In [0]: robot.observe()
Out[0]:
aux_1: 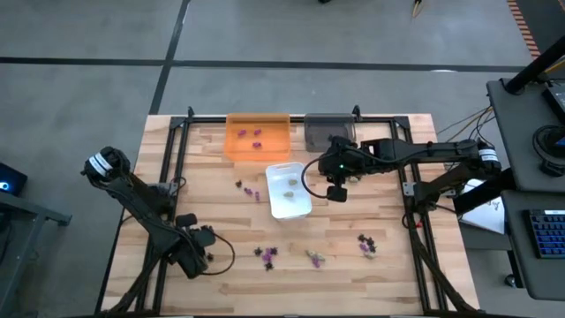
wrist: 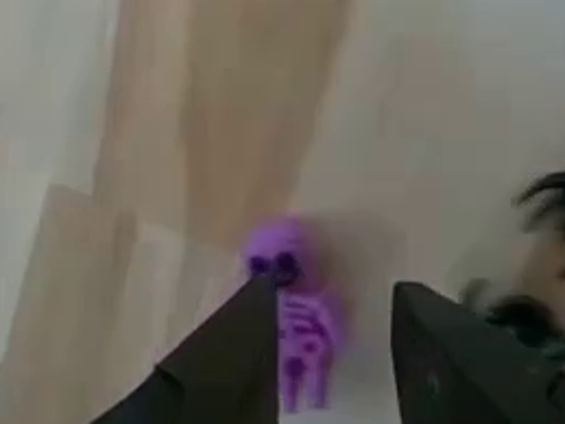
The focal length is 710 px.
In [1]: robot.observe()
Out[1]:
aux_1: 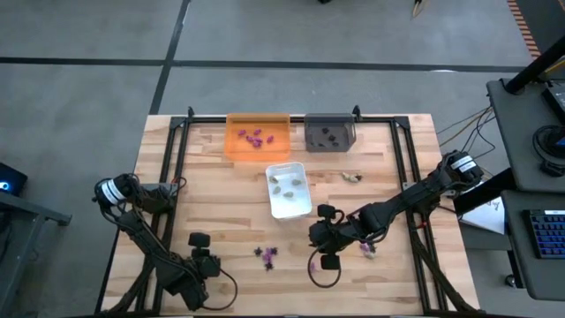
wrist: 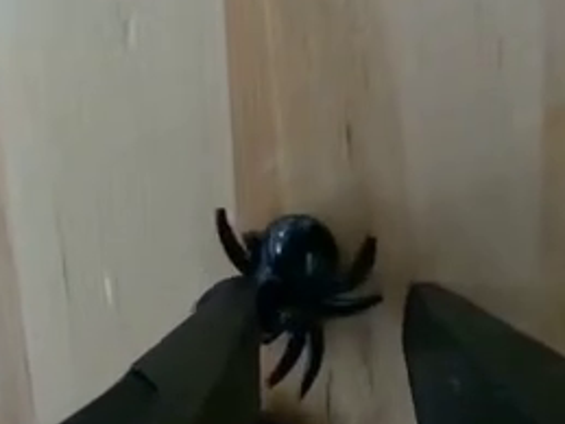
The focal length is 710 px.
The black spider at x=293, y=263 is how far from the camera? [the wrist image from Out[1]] 108 mm.
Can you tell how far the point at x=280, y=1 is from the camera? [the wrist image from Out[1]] 103 mm.
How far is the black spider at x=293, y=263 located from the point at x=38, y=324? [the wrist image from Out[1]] 52 mm.
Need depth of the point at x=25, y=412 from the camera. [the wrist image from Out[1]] 134 mm.
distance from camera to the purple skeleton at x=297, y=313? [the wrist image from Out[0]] 131 mm.
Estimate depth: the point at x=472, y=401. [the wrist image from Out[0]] 74 mm.
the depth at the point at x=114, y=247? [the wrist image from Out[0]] 135 mm.
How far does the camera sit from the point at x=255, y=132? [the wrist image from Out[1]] 109 mm.
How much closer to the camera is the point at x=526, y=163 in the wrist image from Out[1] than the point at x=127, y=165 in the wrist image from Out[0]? 31 mm.
